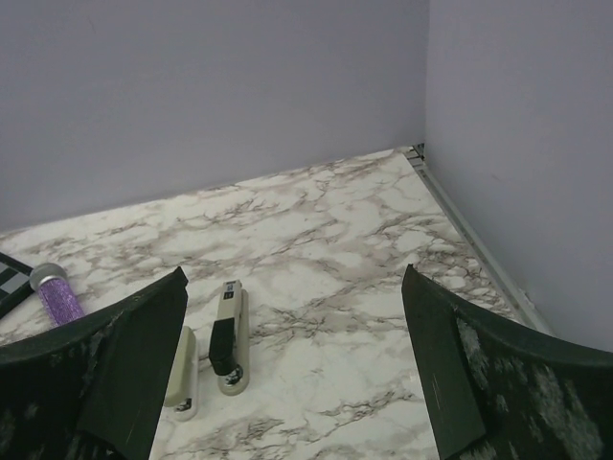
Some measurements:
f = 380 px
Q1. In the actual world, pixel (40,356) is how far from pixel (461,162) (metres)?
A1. approx. 0.655 metres

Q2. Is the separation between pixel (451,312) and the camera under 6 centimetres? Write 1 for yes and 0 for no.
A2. 0

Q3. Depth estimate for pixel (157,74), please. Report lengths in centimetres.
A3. approx. 63.4 centimetres

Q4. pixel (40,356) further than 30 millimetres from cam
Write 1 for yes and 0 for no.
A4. 1

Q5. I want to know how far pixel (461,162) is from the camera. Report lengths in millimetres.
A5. approx. 632 millimetres

